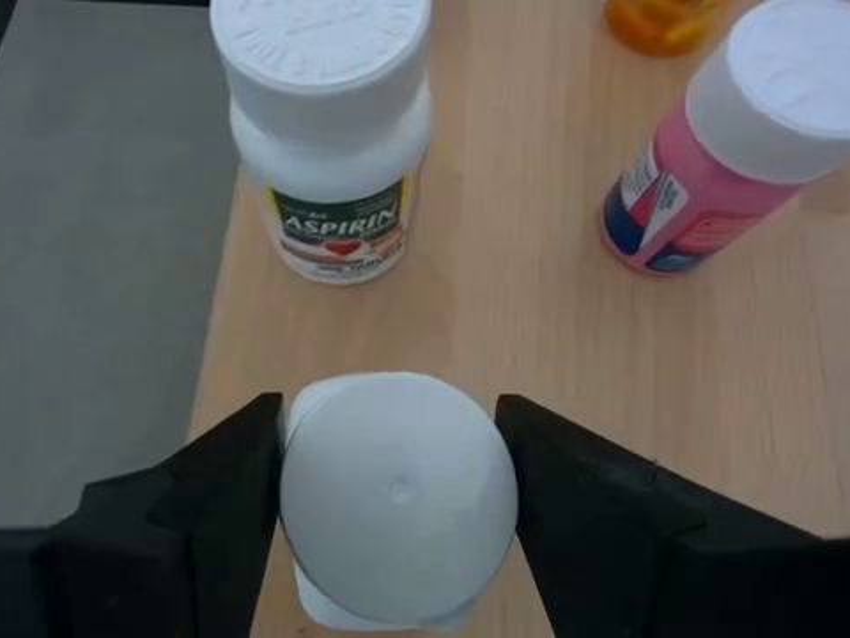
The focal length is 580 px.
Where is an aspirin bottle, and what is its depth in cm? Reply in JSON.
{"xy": [324, 133], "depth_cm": 11.5}
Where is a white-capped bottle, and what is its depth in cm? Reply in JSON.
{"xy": [395, 493], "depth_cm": 8.7}
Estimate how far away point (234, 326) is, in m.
0.186
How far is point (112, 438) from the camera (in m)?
1.161
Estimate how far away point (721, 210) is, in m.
0.145
